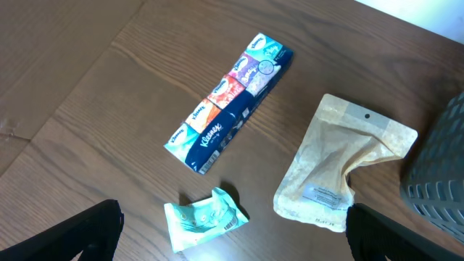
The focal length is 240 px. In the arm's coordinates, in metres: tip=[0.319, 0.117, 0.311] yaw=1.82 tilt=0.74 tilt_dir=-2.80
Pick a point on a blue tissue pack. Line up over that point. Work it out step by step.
Blue tissue pack: at (235, 97)
Going straight down, the gripper lands at: (246, 202)
Error right in the picture ≈ -0.016 m
Error up in the picture ≈ 0.167 m
Picture right, in the arm's axes = (cos(yaw), sin(yaw)) = (cos(1.82), sin(1.82)) = (-0.247, 0.969)
Picture up, in the arm's axes = (-sin(yaw), cos(yaw)) = (-0.969, -0.247)
Move = error right × picture right + error up × picture up = -0.016 × (-0.247, 0.969) + 0.167 × (-0.969, -0.247) = (-0.158, -0.057) m
Target = tip + move = (0.319, 0.117) + (-0.158, -0.057) = (0.161, 0.060) m
Length of the move = √((-0.158)² + (-0.057)²) = 0.168 m
Lined up before moving (within 0.02 m)? 0.168 ≥ 0.02, so no
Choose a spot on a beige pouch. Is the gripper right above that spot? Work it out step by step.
Beige pouch: at (353, 138)
Going straight down, the gripper lands at: (246, 202)
Error right in the picture ≈ 0.172 m
Error up in the picture ≈ 0.102 m
Picture right, in the arm's axes = (cos(yaw), sin(yaw)) = (cos(1.82), sin(1.82)) = (-0.247, 0.969)
Picture up, in the arm's axes = (-sin(yaw), cos(yaw)) = (-0.969, -0.247)
Move = error right × picture right + error up × picture up = 0.172 × (-0.247, 0.969) + 0.102 × (-0.969, -0.247) = (-0.141, 0.141) m
Target = tip + move = (0.319, 0.117) + (-0.141, 0.141) = (0.178, 0.258) m
Length of the move = √((-0.141)² + 0.141²) = 0.199 m
Lined up (within 0.02 m)? 0.199 ≥ 0.02, so no
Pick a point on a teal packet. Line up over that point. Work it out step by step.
Teal packet: at (200, 220)
Going straight down, the gripper lands at: (246, 202)
Error right in the picture ≈ -0.074 m
Error up in the picture ≈ -0.030 m
Picture right, in the arm's axes = (cos(yaw), sin(yaw)) = (cos(1.82), sin(1.82)) = (-0.247, 0.969)
Picture up, in the arm's axes = (-sin(yaw), cos(yaw)) = (-0.969, -0.247)
Move = error right × picture right + error up × picture up = -0.074 × (-0.247, 0.969) + (-0.030) × (-0.969, -0.247) = (0.047, -0.064) m
Target = tip + move = (0.319, 0.117) + (0.047, -0.064) = (0.366, 0.053) m
Length of the move = √(0.047² + (-0.064)²) = 0.079 m
Lined up before moving (within 0.02 m)? 0.079 ≥ 0.02, so no
